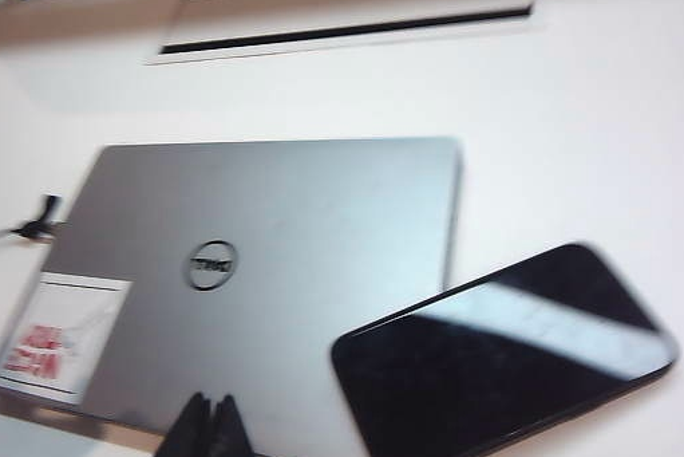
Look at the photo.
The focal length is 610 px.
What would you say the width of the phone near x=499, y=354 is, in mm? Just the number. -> 83
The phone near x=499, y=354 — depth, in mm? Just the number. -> 321
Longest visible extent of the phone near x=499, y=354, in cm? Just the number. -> 16.2
